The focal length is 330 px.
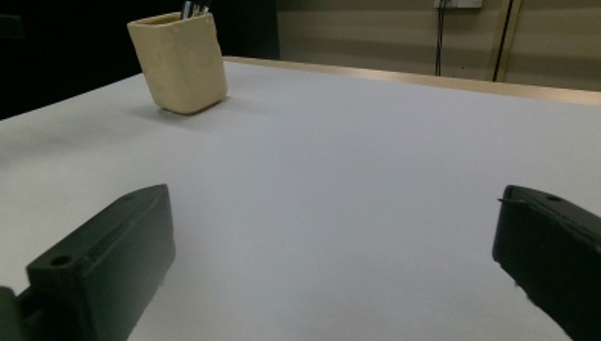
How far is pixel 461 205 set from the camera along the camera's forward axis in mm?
226

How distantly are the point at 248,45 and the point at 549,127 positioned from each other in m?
1.108

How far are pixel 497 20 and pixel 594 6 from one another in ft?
0.882

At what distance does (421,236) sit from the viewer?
8.14 inches

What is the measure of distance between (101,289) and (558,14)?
4.991ft

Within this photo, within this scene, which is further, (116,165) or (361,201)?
(116,165)

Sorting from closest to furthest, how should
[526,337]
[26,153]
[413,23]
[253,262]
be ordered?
[526,337] → [253,262] → [26,153] → [413,23]

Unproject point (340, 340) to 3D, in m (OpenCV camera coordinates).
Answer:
(0.019, 0.081, 0.157)

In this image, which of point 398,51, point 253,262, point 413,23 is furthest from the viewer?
point 398,51

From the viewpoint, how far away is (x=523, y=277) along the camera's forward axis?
0.075 meters

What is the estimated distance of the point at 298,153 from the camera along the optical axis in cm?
31.0

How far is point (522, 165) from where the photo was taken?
0.837 feet

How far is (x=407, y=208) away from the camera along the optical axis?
229 mm

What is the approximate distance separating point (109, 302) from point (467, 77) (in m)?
1.555

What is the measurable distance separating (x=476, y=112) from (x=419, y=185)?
149 mm

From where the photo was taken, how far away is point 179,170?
307 mm

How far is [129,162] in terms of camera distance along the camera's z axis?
33.0cm

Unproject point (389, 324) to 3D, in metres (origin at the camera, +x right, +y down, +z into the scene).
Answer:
(0.043, 0.075, 0.160)

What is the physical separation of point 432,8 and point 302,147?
4.186 feet

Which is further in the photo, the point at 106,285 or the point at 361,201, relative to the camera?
the point at 361,201

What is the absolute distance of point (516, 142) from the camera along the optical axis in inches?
11.17

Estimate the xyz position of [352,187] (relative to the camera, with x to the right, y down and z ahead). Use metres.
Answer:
(0.040, 0.013, 0.257)

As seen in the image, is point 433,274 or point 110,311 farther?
point 433,274
